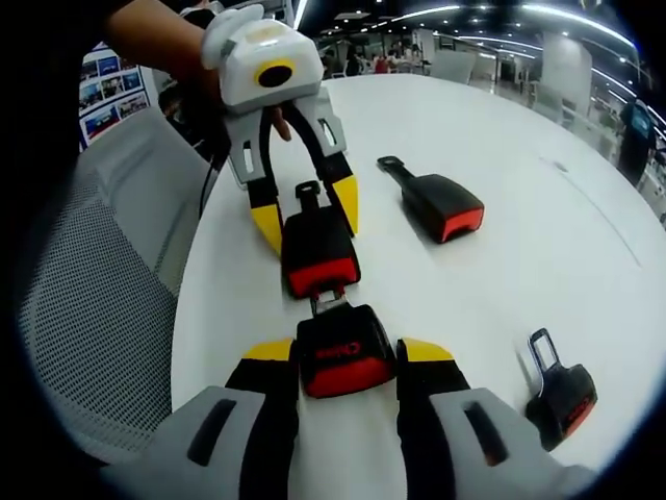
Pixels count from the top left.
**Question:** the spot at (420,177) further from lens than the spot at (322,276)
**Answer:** Yes.

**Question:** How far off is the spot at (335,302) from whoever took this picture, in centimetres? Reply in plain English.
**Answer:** From the viewpoint of this photo, the spot at (335,302) is 13.5 cm away.

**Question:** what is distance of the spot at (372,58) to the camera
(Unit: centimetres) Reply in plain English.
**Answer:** Seen from the camera, the spot at (372,58) lies at a depth of 363.6 cm.

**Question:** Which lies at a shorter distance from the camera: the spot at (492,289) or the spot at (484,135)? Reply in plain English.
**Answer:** Of the two, the spot at (492,289) and the spot at (484,135), the one nearest the camera is the spot at (492,289).

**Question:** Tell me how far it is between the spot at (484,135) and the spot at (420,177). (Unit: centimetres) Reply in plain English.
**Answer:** A string stretched from the spot at (484,135) to the spot at (420,177) would measure 30.6 cm.

